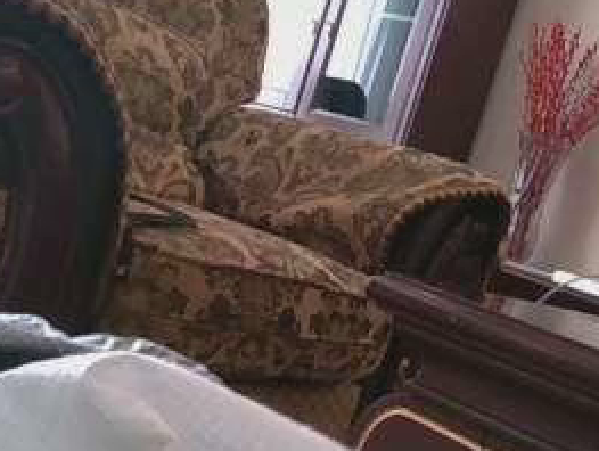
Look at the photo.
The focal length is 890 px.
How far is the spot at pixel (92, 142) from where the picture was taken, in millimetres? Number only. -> 943
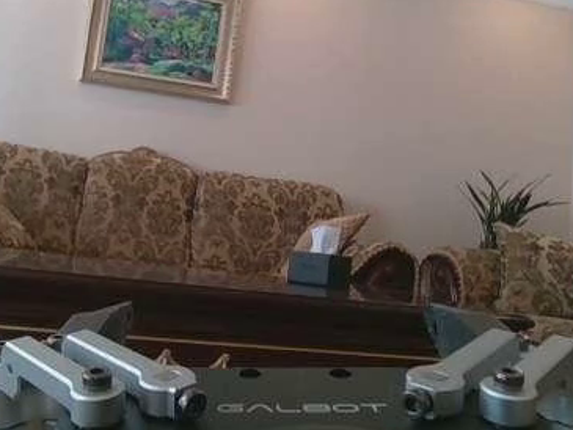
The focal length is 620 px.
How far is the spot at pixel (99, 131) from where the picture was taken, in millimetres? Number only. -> 3064
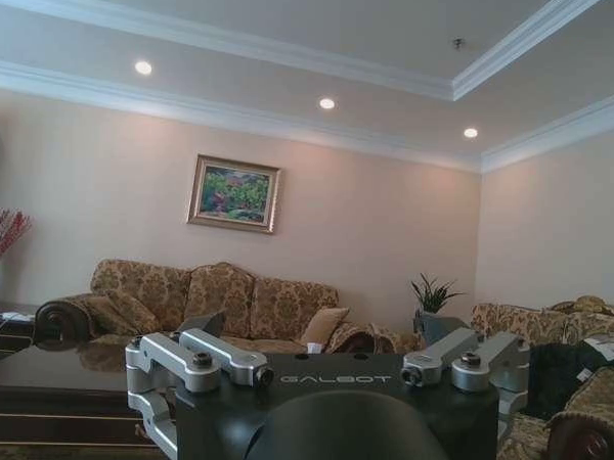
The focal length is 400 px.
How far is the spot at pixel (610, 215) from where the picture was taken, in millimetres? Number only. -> 2803
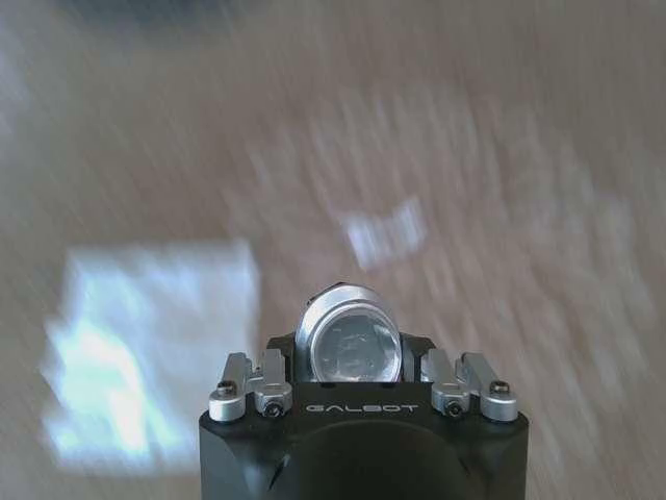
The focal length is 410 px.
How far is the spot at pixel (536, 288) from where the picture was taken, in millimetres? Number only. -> 353
